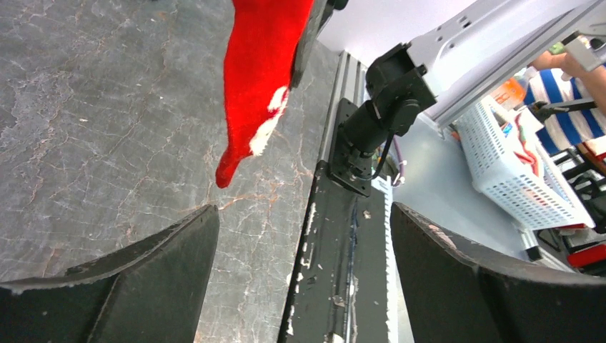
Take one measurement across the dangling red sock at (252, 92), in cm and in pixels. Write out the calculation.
True span ≈ 2.8 cm
Edge pixels: (223, 88), (287, 97)
Span in pixels = √((287 - 223)² + (97 - 88)²) = 65 px
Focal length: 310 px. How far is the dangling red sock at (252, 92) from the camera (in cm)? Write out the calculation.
Depth = focal length · true span / span in pixels = 310 · 2.8 / 65 = 13.4 cm
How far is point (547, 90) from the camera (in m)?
1.232
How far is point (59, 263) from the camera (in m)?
0.199
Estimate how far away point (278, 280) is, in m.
0.282
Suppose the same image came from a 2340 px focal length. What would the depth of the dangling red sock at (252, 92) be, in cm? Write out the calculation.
Depth = focal length · true span / span in pixels = 2340 · 2.8 / 65 = 100.8 cm
